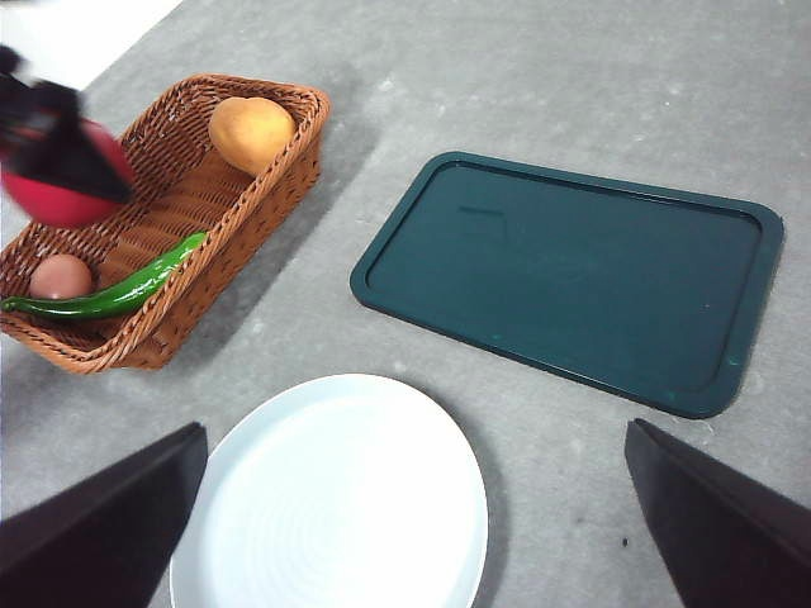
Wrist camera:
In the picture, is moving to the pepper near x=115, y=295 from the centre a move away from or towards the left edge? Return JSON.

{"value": "towards"}

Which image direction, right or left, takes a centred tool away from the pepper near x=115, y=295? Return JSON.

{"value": "right"}

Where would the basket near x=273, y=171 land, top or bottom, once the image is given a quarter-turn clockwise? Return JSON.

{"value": "top"}

